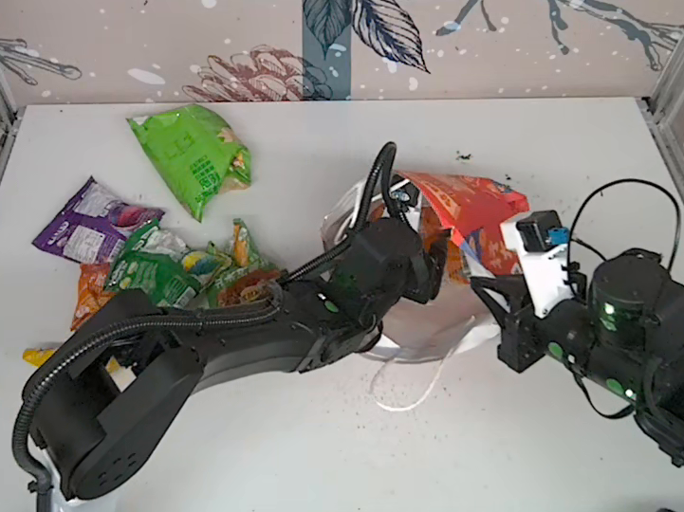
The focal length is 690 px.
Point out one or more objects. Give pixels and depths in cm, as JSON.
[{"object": "bright green chips bag", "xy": [203, 156], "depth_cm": 106.4}]
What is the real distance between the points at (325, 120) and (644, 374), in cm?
78.1
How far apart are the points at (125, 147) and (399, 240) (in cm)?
58.5
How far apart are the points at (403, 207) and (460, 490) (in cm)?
36.3
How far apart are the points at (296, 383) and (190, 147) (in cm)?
40.0
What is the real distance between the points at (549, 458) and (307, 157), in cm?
55.4
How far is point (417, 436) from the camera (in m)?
0.865
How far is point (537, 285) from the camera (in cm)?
62.7
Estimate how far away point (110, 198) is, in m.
1.057
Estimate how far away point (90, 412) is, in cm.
49.0
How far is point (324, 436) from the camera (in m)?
0.868
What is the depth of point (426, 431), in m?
0.867
